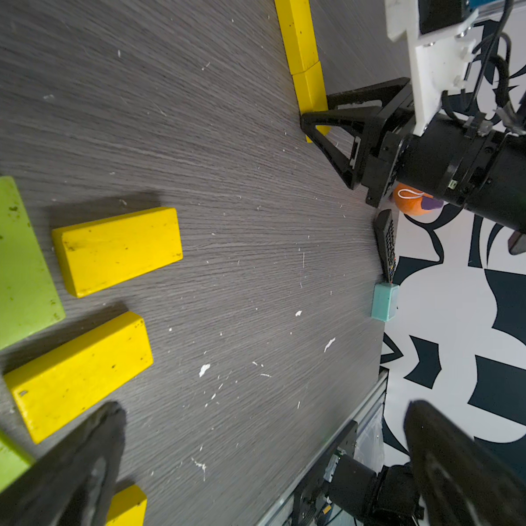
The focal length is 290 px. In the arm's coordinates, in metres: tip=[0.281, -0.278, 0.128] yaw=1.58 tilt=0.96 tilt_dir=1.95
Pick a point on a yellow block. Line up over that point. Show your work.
Yellow block: pixel (72, 377)
Where the gripper would land: (112, 338)
Offset right in the image ≈ -0.020 m
Offset up in the image ≈ -0.011 m
Image right, in the arm's axes = (cos(yaw), sin(yaw)) = (cos(1.58), sin(1.58)) = (-0.009, 1.000)
Image up, in the arm's axes = (-sin(yaw), cos(yaw)) = (-1.000, -0.009)
Move = offset right * image right + offset up * image up = -0.020 * (-0.009, 1.000) + (-0.011) * (-1.000, -0.009) = (0.011, -0.020) m
Goal = tip + move = (0.281, -0.278) + (0.011, -0.020) = (0.292, -0.298) m
Length of the move = sqrt(0.011^2 + (-0.020)^2) = 0.023 m
Lined up to begin with (within 0.02 m)? 0.023 >= 0.02, so no
